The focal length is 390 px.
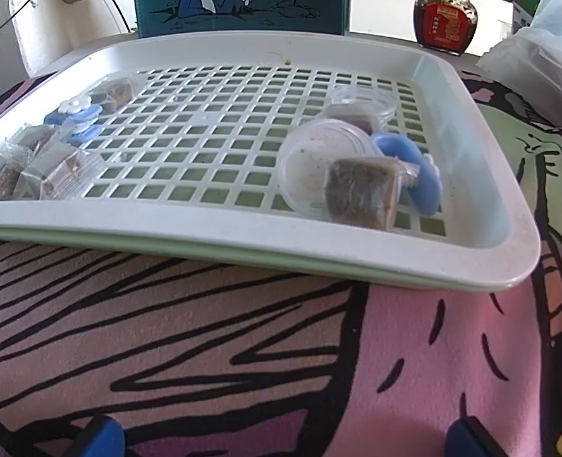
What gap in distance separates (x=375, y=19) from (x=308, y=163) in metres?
0.488

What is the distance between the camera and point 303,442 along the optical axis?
101mm

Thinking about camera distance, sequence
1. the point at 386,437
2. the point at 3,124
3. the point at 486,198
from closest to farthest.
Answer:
the point at 386,437 → the point at 486,198 → the point at 3,124

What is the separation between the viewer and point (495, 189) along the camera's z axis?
0.138 metres

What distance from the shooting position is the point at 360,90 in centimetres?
26.1

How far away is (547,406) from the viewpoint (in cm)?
10.3

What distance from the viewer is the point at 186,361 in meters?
0.122

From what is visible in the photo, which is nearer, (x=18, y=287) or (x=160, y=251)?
(x=160, y=251)

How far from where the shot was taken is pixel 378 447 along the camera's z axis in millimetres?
99

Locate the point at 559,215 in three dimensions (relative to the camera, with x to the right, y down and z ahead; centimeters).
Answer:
(15.9, -1.6, 18.3)

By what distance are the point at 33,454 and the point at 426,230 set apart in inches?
6.80

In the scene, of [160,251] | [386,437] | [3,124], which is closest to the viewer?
[386,437]

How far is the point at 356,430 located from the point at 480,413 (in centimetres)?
4.3

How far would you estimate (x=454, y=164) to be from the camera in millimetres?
185

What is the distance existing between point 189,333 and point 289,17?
40.0 cm

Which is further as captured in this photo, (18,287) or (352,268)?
(18,287)

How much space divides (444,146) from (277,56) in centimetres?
16.6

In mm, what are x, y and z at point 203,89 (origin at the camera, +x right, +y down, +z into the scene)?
(-55, -103, 267)

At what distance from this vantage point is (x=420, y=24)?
1.389 feet

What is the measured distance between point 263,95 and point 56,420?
8.77 inches

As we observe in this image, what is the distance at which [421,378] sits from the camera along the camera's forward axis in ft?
0.380

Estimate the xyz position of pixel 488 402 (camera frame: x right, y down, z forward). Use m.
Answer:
(0.071, 0.055, 0.107)

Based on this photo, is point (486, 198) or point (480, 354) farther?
point (486, 198)
